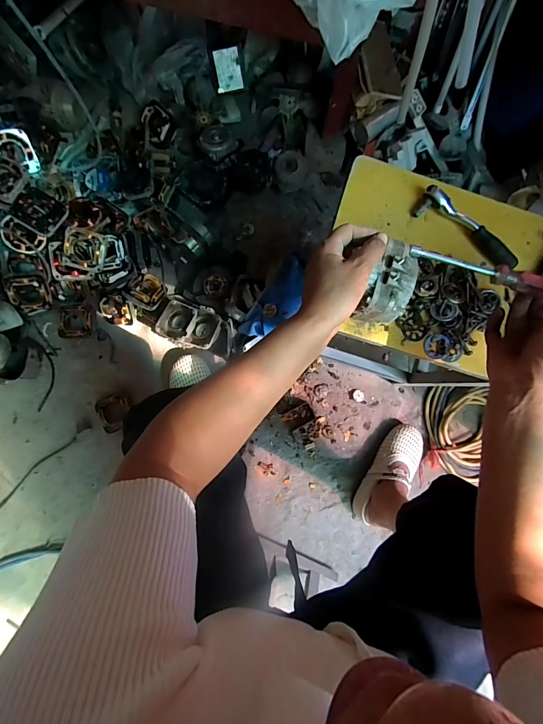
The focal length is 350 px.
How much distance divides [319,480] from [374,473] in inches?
5.21

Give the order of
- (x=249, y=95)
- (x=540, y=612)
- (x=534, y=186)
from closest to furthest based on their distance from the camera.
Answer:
(x=540, y=612) → (x=534, y=186) → (x=249, y=95)

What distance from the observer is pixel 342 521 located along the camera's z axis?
84.3 cm

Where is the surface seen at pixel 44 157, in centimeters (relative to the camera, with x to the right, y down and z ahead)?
(-52.1, -46.7, 79.8)

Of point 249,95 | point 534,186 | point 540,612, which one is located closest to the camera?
point 540,612

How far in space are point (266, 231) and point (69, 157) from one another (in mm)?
525

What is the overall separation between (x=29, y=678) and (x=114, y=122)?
1084mm

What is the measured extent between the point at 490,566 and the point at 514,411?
6.06 inches

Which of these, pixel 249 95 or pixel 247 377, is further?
pixel 249 95

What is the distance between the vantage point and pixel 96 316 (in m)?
0.85

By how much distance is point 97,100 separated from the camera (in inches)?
34.76

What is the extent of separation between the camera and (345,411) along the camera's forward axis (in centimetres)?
87.4

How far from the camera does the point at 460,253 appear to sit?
0.47 m

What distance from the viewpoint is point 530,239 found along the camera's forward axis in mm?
469

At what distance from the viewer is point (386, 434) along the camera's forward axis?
34.05 inches

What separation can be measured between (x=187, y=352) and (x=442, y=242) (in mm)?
606

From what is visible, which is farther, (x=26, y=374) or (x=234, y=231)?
(x=234, y=231)

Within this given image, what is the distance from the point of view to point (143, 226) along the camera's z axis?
856mm

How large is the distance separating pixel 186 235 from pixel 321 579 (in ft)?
2.79

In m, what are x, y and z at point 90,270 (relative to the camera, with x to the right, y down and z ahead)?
(-0.394, -0.199, 0.761)

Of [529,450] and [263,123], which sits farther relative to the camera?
[263,123]

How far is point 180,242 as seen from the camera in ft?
2.66

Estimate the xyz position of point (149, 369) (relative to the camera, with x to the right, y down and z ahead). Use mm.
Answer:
(-298, 19, 855)
